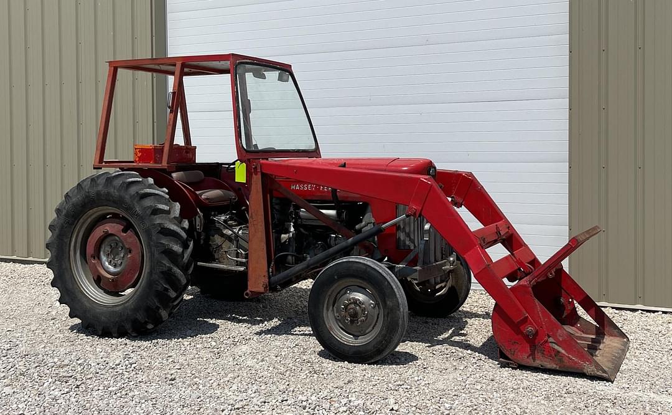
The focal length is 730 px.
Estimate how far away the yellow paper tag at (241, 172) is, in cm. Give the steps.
Endpoints: (240, 161), (240, 183)
Physical span ≈ 16.0 cm
Span in the image = 183 − 161 = 22 px
Depth = focal length × physical span / span in the image = 730 × 16.0 / 22 = 530.9 cm
